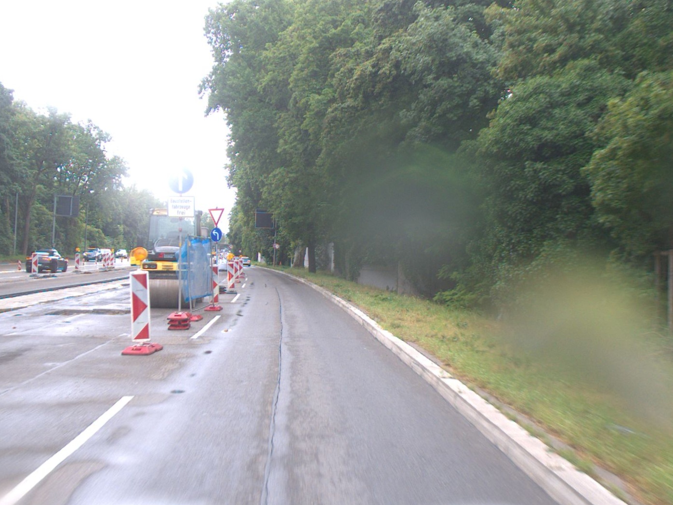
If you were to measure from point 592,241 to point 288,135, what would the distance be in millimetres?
43806

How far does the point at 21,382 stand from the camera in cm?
920

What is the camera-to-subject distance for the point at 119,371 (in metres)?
10.1

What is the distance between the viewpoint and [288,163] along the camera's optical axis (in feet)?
219

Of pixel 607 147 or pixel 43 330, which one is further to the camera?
pixel 43 330

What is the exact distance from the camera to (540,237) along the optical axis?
1591 centimetres

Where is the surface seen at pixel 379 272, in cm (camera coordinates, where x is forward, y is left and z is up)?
(4371, -242, -107)

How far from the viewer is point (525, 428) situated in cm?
639

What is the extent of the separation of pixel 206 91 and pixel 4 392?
61811 mm

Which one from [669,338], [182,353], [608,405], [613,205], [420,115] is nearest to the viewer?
[608,405]

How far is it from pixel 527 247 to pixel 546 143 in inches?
83.0

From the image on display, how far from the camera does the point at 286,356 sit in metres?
12.1

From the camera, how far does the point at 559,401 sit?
7.22 m

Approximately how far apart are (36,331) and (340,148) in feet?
87.7

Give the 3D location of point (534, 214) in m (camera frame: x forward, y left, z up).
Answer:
(15.82, -4.00, 0.73)

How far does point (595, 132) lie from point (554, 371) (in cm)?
637

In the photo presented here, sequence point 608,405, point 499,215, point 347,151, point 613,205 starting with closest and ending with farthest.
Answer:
point 608,405 → point 613,205 → point 499,215 → point 347,151

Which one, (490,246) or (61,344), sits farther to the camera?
(490,246)

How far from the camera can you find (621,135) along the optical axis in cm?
1433

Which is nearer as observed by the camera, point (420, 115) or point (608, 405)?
point (608, 405)

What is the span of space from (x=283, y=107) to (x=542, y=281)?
163 ft

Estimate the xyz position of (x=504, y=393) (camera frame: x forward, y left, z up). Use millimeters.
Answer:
(8020, -1729, -1385)

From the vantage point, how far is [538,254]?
55.2ft
